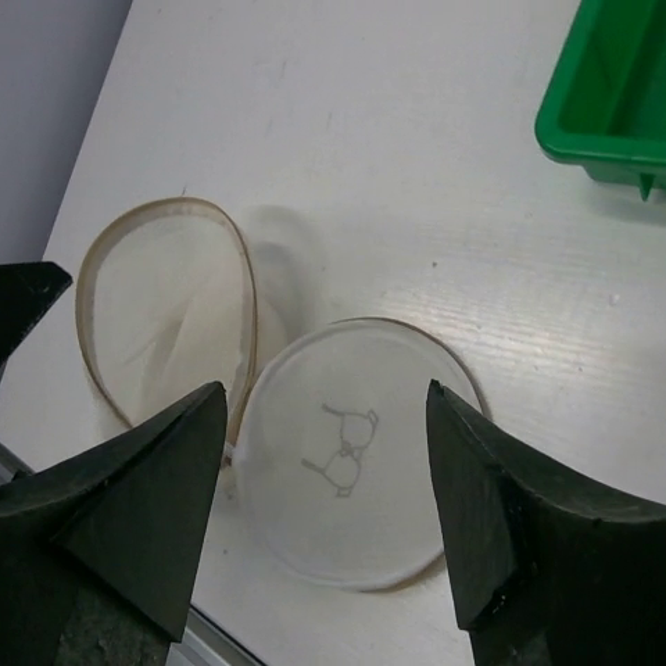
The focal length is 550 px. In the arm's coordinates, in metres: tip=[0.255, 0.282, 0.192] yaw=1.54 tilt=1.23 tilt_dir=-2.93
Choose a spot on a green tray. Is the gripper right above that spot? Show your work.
Green tray: at (654, 90)
Where the gripper would land: (527, 442)
Error right in the image ≈ 0.087 m
Error up in the image ≈ 0.187 m
Image right, in the arm's axes = (cos(yaw), sin(yaw)) = (cos(1.54), sin(1.54)) = (0.031, 1.000)
Image up, in the arm's axes = (-sin(yaw), cos(yaw)) = (-1.000, 0.031)
Move = error right × image right + error up × image up = 0.087 × (0.031, 1.000) + 0.187 × (-1.000, 0.031) = (-0.184, 0.093) m
New position = tip + move = (0.255, 0.282) + (-0.184, 0.093) = (0.071, 0.375) m
Distance to move = √((-0.184)² + 0.093²) = 0.206 m
Lined up (within 0.02 m)? 0.206 ≥ 0.02, so no
